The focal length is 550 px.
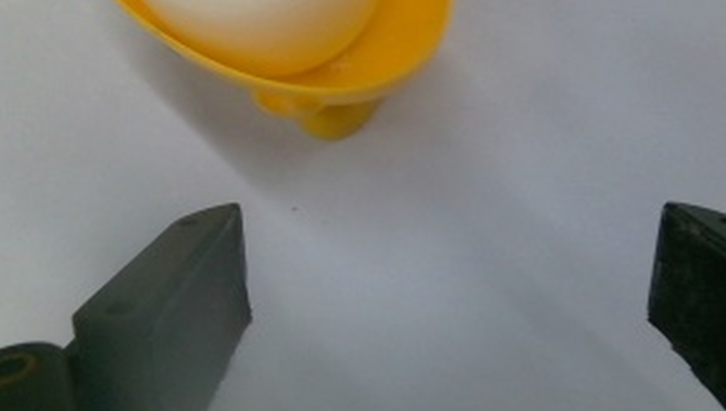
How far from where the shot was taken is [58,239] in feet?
0.622

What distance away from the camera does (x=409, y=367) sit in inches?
6.42

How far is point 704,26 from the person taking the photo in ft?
0.553

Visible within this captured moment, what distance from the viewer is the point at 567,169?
16.7 cm

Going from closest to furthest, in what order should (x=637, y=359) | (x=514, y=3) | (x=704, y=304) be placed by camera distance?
(x=704, y=304) → (x=637, y=359) → (x=514, y=3)

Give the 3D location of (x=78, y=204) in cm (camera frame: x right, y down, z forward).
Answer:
(-9.6, -0.1, 19.1)

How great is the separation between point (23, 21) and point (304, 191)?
0.421ft

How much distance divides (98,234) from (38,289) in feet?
0.086

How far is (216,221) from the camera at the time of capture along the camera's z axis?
0.296 ft

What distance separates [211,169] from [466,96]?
88 millimetres

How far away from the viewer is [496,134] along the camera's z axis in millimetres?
173

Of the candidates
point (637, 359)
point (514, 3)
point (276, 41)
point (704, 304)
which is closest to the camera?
point (704, 304)

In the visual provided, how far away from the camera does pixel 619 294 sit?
0.515ft

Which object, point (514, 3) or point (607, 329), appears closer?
point (607, 329)

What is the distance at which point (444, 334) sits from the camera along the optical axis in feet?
0.535

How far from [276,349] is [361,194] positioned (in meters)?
0.055

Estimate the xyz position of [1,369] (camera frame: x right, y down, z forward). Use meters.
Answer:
(-0.040, 0.018, 0.064)

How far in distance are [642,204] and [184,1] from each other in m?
0.139

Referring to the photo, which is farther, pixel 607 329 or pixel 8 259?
pixel 8 259

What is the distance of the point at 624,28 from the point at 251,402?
0.168 m

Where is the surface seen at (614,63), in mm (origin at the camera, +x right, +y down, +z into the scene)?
(82, -46, 171)

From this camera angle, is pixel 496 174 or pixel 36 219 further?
pixel 36 219

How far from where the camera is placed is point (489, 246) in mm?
166
